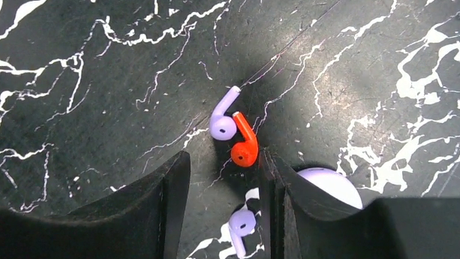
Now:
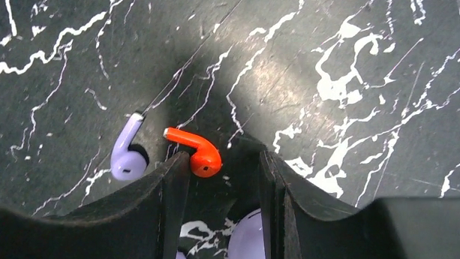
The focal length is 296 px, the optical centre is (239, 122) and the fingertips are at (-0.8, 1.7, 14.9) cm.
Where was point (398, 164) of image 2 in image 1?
out of view
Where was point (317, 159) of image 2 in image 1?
[386, 150]
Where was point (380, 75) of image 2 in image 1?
out of view
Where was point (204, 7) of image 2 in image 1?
[306, 4]
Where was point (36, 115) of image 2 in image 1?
[158, 78]
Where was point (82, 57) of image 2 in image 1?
[201, 35]
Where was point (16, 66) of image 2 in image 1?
[152, 38]
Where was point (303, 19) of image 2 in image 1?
[393, 22]
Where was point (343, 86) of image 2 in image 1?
[422, 87]
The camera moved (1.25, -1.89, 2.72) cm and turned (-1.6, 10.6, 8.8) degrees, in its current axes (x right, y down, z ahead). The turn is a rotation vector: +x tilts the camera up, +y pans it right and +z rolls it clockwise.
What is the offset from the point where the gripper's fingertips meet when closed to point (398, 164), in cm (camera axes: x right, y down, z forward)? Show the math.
In image 1: out of view, so can't triangulate
Estimated depth: about 16.3 cm
Right of the camera = (x - centre x) * depth / focal length = (398 - 239) * 16.3 / 296 = 8.8 cm
Down from the camera = (y - centre y) * depth / focal length = (164 - 122) * 16.3 / 296 = 2.3 cm
From the fingertips = (right, down, depth) - fingertips = (8.8, 2.3, 16.3) - (-0.8, 1.7, 14.9) = (9.6, 0.6, 1.4) cm
Between the fingers? no
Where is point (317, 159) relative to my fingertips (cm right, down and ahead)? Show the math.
In image 1: (386, 150)
Lens distortion: small
Corrected for the turn = (386, 150) rotated by (1.6, -10.6, -8.8) degrees = (325, 123)
Parallax in y = 123 - 159 = -36 px
Pixels from centre = 123 - 122 = 1 px
Depth = (focal length * move down - pixels from centre * move ahead) / parallax = (296 * (-1.89) - 1 * 2.72) / (-36) = (-559.44 - 2.72) / (-36) = -562.16 / (-36) = 15.6 cm
Right of the camera = (x - centre x) * depth / focal length = (317 - 239) * 15.6 / 296 = 4.1 cm
Down from the camera = (y - centre y) * depth / focal length = (159 - 122) * 15.6 / 296 = 1.9 cm
From the fingertips = (right, down, depth) - fingertips = (4.1, 1.9, 15.6) - (-0.8, 1.7, 14.9) = (4.9, 0.2, 0.7) cm
Between the fingers? maybe
